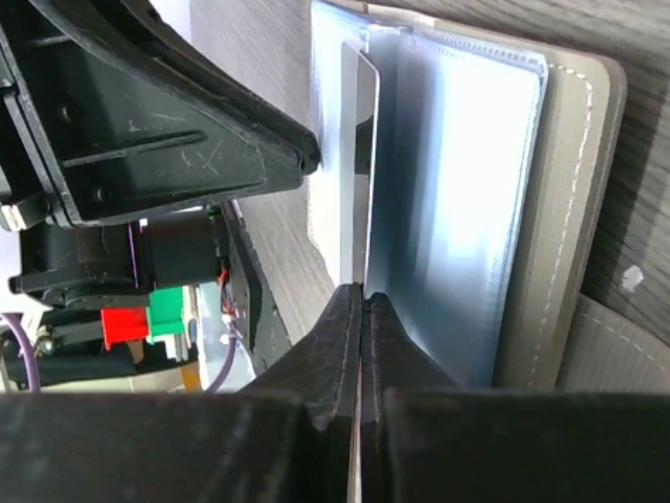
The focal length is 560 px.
depth to the surface at (x=131, y=335) - 1076 mm
closest to lens, the surface at (x=493, y=473) or the surface at (x=33, y=184) - The surface at (x=493, y=473)
direct distance the surface at (x=377, y=388)–the surface at (x=131, y=335) - 1078 mm
estimated depth of the surface at (x=242, y=159) - 189 mm
nearest to cam (the surface at (x=217, y=7)|the surface at (x=377, y=388)) - The surface at (x=377, y=388)
the surface at (x=343, y=320) distance to camera - 114 mm
